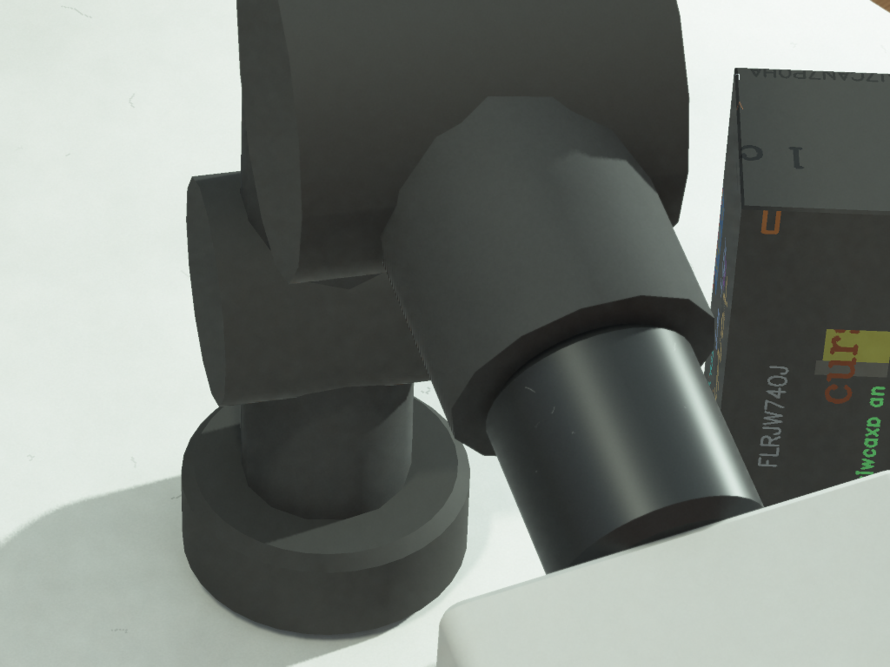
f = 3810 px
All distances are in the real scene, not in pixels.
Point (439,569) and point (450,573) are 1.0 centimetres apart.
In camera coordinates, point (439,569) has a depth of 118.8 centimetres.
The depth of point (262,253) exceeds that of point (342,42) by 40.3 centimetres.
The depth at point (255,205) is 110.5 centimetres.
